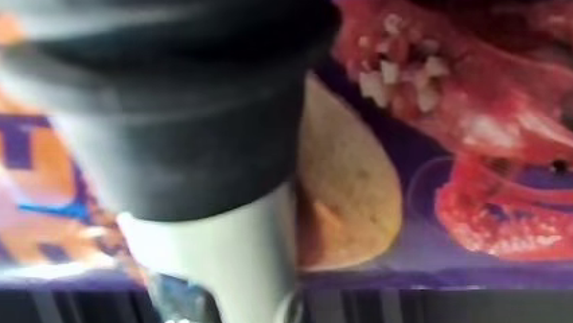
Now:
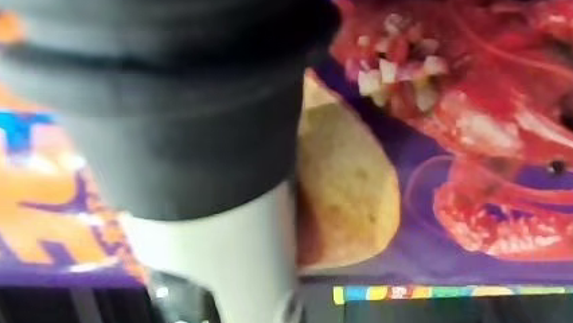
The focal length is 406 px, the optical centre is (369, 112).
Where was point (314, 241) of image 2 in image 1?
moved
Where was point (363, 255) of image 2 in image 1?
moved
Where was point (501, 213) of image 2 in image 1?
moved
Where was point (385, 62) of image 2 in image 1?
moved
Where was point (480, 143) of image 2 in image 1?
moved
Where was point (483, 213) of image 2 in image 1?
moved
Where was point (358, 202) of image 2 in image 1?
moved
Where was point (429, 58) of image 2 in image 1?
moved
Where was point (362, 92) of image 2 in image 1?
moved
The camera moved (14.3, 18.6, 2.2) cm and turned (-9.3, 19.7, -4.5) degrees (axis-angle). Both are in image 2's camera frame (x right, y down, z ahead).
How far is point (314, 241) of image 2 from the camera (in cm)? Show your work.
Same point in image 1: it moved, so can't triangulate
Depth: about 8.6 cm
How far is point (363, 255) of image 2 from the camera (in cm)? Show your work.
Same point in image 1: it moved, so can't triangulate
Depth: about 8.8 cm
